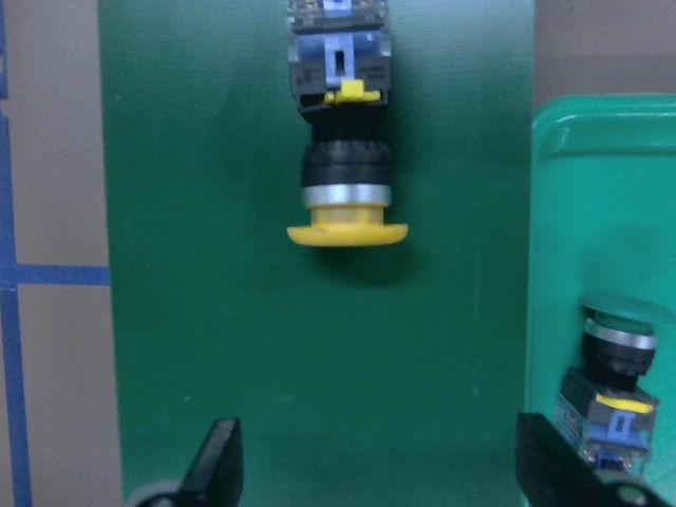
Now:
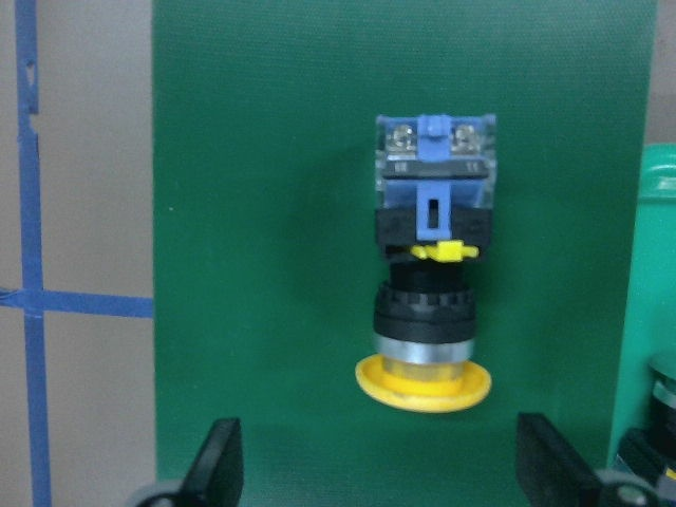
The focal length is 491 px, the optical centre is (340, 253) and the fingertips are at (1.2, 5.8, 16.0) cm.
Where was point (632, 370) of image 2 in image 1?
[565, 313]
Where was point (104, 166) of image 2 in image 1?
[69, 144]
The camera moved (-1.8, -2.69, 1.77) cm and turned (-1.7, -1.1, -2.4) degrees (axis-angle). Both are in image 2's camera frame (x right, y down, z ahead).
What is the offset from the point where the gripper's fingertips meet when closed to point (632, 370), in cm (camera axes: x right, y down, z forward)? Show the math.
Same point in image 1: (565, 313)
Lens distortion: small
With the camera's turn undone = (565, 313) rotated by (1.7, 1.1, 2.4) degrees = (573, 308)
Shift in y = 308 - 370 = -62 px
Pixels from centre = 308 - 253 = 55 px
Depth = (focal length * move down - pixels from centre * move ahead) / shift = (491 * (-2.69) - 55 * 1.77) / (-62) = (-1320.79 - 97.35) / (-62) = -1418.14 / (-62) = 22.9 cm
Right of the camera = (x - centre x) * depth / focal length = (632 - 340) * 22.9 / 491 = 13.6 cm
Down from the camera = (y - centre y) * depth / focal length = (370 - 253) * 22.9 / 491 = 5.5 cm
From the fingertips = (right, down, depth) - fingertips = (13.6, 5.5, 22.9) - (1.2, 5.8, 16.0) = (12.4, -0.3, 6.9) cm
Would the fingertips close on that exact spot? no
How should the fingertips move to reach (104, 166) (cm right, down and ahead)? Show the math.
Same point in image 1: (69, 144)
Lens distortion: small
With the camera's turn undone = (69, 144) rotated by (1.7, 1.1, 2.4) degrees = (84, 119)
Shift in y = 119 - 166 = -47 px
Pixels from centre = 119 - 253 = -134 px
Depth = (focal length * move down - pixels from centre * move ahead) / shift = (491 * (-2.69) - (-134) * 1.77) / (-47) = (-1320.79 - (-237.18)) / (-47) = -1083.61 / (-47) = 23.1 cm
Right of the camera = (x - centre x) * depth / focal length = (104 - 340) * 23.1 / 491 = -11.1 cm
Down from the camera = (y - centre y) * depth / focal length = (166 - 253) * 23.1 / 491 = -4.1 cm
From the fingertips = (right, down, depth) - fingertips = (-11.1, -4.1, 23.1) - (1.2, 5.8, 16.0) = (-12.3, -9.9, 7.1) cm
Would the fingertips close on that exact spot? no
